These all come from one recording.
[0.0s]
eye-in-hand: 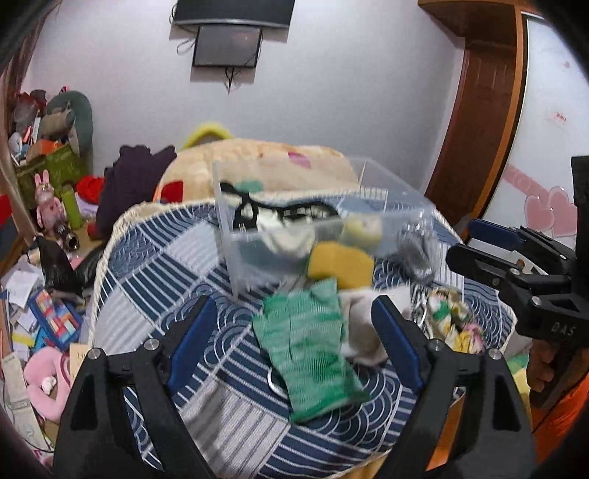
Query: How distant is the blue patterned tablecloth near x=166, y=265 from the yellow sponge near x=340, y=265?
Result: 19.0 centimetres
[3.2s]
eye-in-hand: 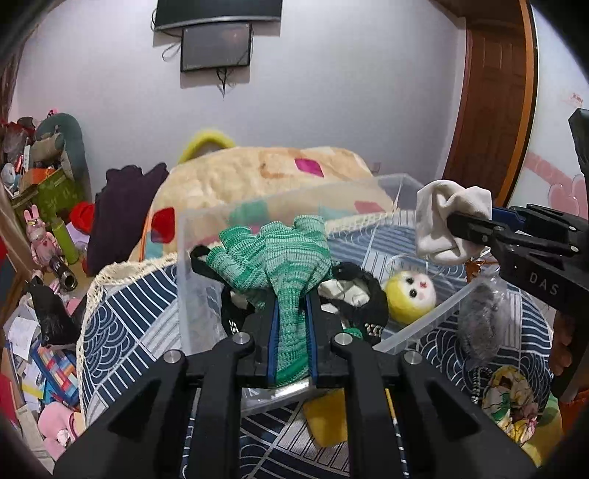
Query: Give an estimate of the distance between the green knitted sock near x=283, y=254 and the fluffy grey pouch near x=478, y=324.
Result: 16.1 centimetres
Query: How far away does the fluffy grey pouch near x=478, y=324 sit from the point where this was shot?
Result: 12.4 centimetres
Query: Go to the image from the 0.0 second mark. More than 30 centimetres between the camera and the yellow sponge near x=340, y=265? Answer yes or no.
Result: no
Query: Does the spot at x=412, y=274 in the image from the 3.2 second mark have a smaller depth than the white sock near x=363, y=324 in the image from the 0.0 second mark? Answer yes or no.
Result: no
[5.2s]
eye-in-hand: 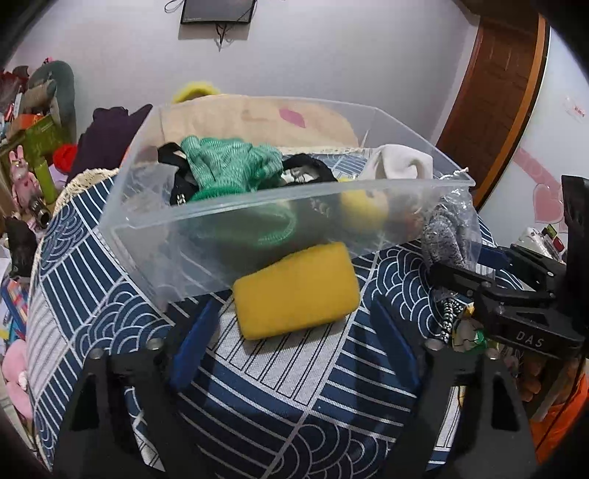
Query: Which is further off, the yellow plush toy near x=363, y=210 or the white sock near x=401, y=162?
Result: the white sock
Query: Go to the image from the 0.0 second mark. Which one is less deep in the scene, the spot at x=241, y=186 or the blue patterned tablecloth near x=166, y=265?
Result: the blue patterned tablecloth near x=166, y=265
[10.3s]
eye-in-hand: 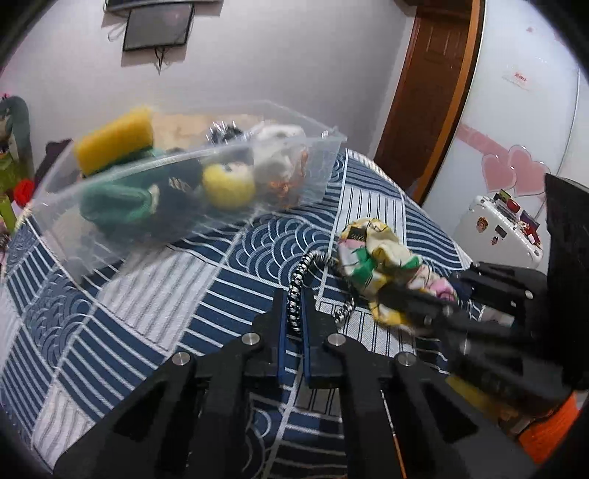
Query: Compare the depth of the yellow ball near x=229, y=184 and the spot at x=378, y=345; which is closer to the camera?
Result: the spot at x=378, y=345
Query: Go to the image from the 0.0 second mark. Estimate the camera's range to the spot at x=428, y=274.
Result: 22.9 centimetres
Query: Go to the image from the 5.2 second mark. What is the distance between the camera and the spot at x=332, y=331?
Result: 12.8 centimetres
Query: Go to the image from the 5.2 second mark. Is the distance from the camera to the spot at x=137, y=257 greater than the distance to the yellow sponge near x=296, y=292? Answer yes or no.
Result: no
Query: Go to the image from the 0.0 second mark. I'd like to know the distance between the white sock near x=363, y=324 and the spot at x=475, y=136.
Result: 228.4 centimetres
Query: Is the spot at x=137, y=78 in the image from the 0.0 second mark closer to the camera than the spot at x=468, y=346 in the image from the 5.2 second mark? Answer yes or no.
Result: no
